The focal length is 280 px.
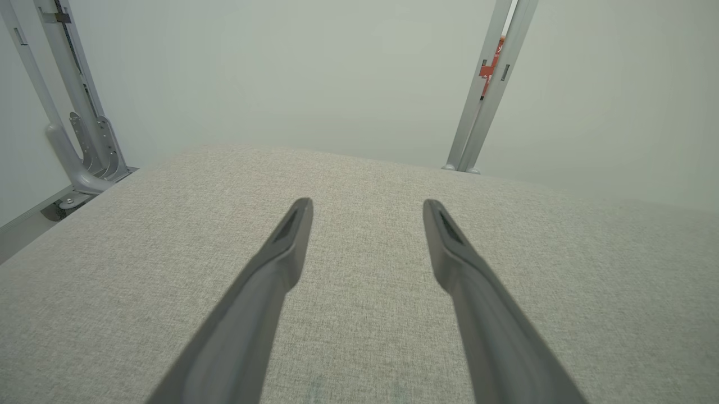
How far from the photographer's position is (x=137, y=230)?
0.820ft

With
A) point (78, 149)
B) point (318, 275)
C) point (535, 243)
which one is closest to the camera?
point (318, 275)

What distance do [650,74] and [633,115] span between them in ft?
0.302

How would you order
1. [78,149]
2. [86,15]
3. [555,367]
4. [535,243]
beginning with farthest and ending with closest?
[78,149] > [86,15] > [535,243] > [555,367]

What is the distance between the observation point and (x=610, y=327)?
0.676 ft

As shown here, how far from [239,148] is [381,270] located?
30.9cm

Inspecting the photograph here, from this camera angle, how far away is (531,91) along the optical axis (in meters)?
0.612

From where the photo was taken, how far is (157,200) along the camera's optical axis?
0.288 meters

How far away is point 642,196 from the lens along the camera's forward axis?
0.717m

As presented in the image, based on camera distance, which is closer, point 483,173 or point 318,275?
point 318,275

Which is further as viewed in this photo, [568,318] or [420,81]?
[420,81]

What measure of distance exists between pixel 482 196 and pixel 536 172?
47.8 centimetres

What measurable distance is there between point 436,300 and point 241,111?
68.5 centimetres

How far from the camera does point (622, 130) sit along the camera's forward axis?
63.3 cm

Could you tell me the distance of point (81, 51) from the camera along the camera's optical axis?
0.660 meters

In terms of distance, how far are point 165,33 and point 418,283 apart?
30.83 inches

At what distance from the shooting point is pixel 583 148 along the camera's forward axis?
0.667m

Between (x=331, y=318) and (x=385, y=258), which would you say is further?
(x=385, y=258)

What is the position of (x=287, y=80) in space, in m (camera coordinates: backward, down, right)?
(-0.656, -0.265, -0.173)

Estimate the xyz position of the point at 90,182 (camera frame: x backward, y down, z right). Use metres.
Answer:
(-0.724, -0.022, -0.741)

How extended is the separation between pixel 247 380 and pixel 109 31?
3.022 feet

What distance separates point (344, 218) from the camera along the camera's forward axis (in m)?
0.284

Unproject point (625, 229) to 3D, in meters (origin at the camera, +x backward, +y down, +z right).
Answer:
(-0.328, 0.050, 0.331)
